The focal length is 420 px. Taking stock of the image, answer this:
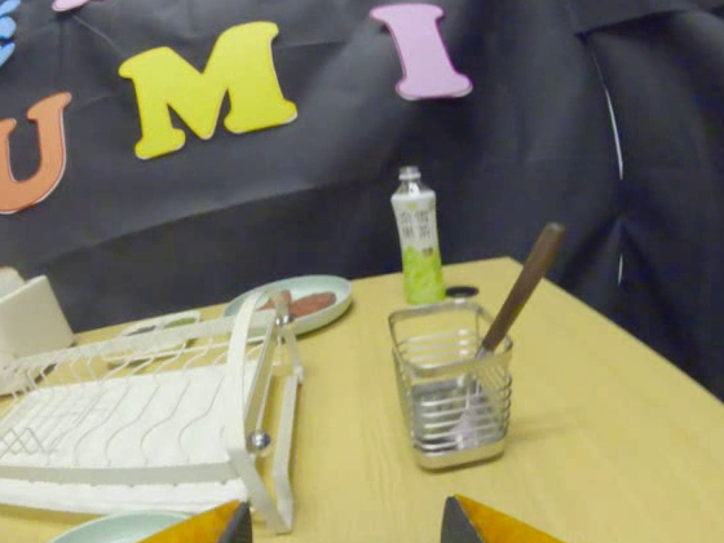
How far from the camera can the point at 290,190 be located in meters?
0.853

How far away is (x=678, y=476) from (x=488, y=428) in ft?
0.519

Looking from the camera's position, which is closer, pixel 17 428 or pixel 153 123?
pixel 17 428

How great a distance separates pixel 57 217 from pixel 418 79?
34.71 inches

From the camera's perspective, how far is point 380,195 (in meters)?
0.872

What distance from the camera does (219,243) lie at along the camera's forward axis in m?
0.859

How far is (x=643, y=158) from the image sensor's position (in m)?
0.737

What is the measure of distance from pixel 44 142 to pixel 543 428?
1.131m

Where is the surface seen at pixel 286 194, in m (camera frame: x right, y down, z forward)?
(-0.155, -0.189, 0.854)

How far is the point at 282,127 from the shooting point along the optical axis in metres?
0.822

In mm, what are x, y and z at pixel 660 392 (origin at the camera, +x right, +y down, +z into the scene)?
(283, 113, 301)

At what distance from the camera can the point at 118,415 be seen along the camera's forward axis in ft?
1.267

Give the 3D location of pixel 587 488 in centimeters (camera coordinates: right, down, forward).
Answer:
(15.7, 15.8, 21.3)

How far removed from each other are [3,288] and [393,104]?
0.866 metres

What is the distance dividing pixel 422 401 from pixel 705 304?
0.734m

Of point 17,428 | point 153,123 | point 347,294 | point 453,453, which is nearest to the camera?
point 453,453

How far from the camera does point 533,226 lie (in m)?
0.897

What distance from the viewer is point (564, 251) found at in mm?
910

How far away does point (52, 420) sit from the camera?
0.377 m

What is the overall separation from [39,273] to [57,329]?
1.023ft

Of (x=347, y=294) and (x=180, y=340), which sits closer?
(x=180, y=340)

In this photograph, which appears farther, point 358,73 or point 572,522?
point 358,73

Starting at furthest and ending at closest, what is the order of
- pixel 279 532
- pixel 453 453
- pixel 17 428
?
pixel 17 428, pixel 453 453, pixel 279 532
